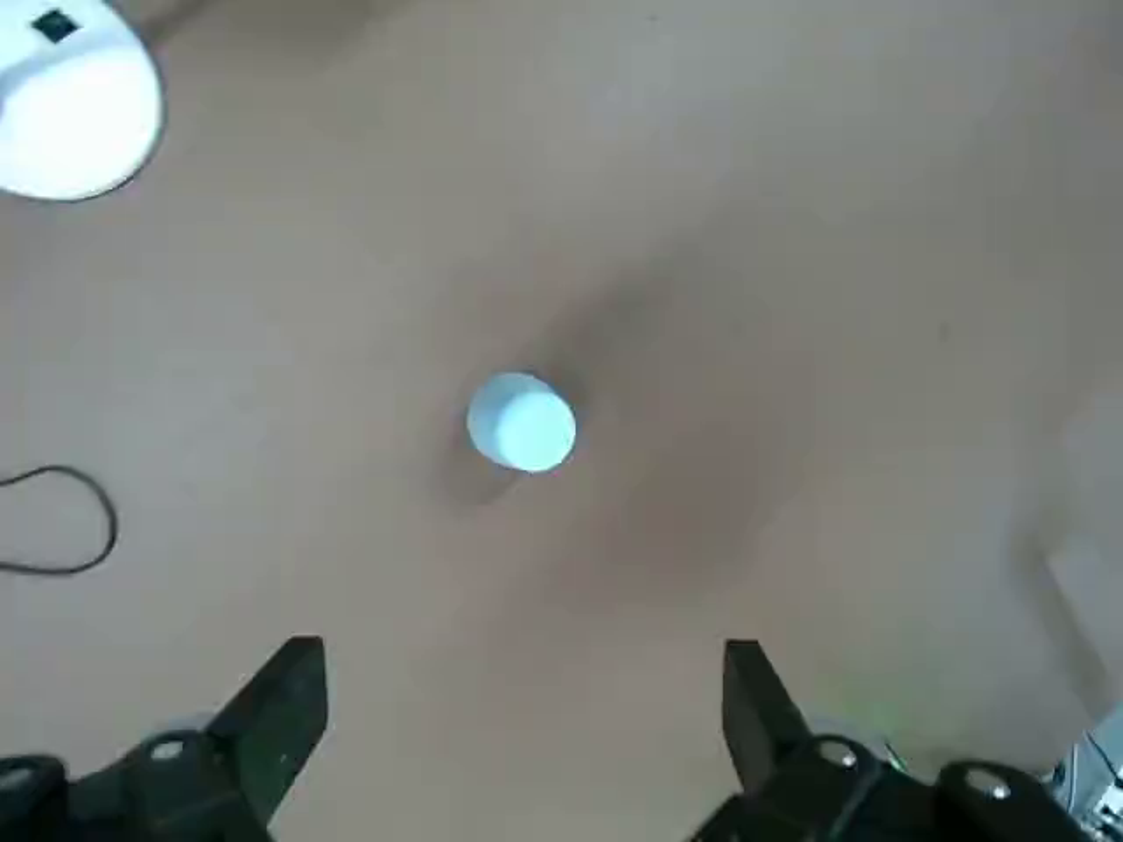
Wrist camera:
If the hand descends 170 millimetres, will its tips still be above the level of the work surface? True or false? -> True
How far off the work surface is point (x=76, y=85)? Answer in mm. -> Its height is 16 millimetres.
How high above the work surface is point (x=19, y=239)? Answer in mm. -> Its height is 0 millimetres.
